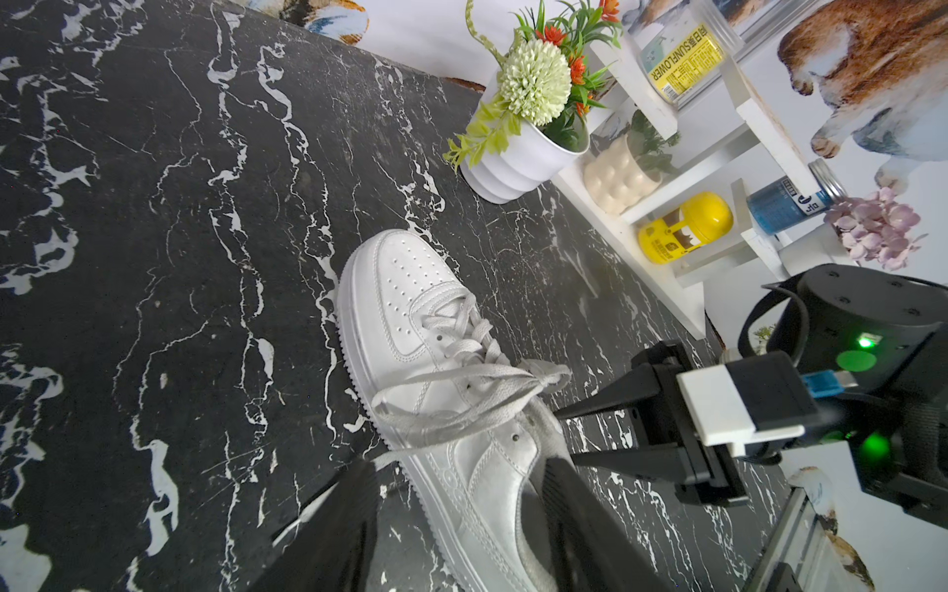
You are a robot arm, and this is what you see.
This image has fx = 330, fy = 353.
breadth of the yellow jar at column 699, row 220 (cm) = 6.6
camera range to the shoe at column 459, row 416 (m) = 0.204
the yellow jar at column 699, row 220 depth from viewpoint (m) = 0.503
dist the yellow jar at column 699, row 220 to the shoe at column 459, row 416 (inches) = 19.7
